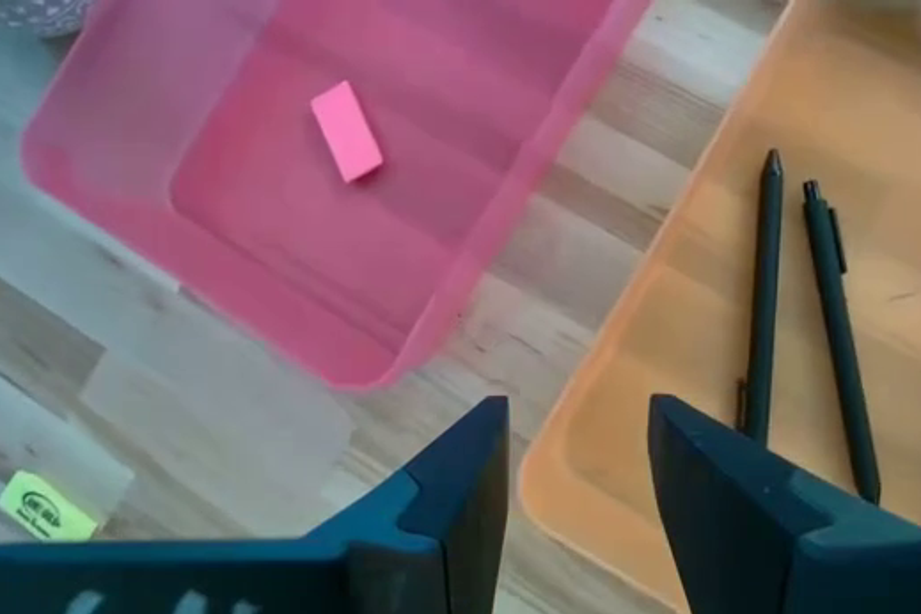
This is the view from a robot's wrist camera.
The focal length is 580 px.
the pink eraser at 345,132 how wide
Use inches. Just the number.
1
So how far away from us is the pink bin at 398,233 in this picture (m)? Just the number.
0.29
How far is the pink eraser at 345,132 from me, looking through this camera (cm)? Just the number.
28
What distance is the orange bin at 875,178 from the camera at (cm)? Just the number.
26
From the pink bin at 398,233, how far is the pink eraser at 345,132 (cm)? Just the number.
6
